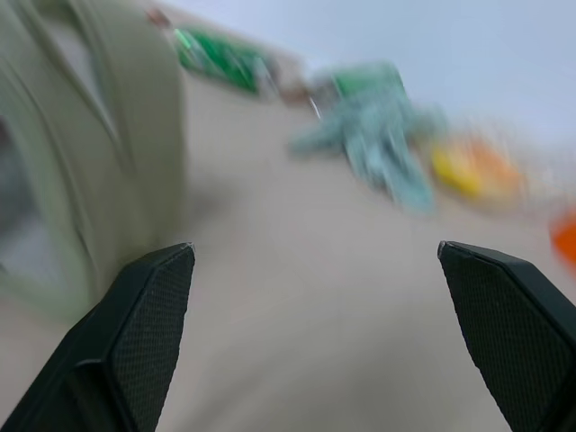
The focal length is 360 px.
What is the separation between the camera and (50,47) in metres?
0.123

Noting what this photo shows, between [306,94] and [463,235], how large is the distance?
29.1cm

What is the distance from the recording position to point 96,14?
0.132 meters

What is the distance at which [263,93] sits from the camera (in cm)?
48.6

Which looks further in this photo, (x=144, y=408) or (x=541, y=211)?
(x=541, y=211)

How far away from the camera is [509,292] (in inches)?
2.80

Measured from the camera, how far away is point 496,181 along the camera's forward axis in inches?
14.04

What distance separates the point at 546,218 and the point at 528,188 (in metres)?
0.054

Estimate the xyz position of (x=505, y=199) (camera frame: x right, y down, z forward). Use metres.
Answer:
(0.226, -0.016, 0.364)

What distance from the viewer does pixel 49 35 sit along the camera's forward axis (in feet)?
0.404

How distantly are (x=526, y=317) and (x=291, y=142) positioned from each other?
33.8 centimetres

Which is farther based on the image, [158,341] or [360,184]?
[360,184]

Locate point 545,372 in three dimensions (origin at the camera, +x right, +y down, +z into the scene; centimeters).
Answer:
(4.5, 2.7, 6.2)

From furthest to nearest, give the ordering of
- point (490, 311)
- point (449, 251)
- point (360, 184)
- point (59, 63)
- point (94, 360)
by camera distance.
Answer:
point (360, 184) → point (59, 63) → point (449, 251) → point (490, 311) → point (94, 360)

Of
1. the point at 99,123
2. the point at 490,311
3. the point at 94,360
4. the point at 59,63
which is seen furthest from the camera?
the point at 99,123

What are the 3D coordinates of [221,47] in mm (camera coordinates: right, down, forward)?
(-83, -222, 470)

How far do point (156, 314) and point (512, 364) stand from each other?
0.072 m

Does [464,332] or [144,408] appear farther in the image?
[464,332]

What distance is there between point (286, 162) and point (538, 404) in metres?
0.328

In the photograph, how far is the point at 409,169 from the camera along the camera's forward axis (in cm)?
37.0

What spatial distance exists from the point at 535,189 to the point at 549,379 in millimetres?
359

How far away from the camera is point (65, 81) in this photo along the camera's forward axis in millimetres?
130

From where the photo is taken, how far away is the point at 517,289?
69mm
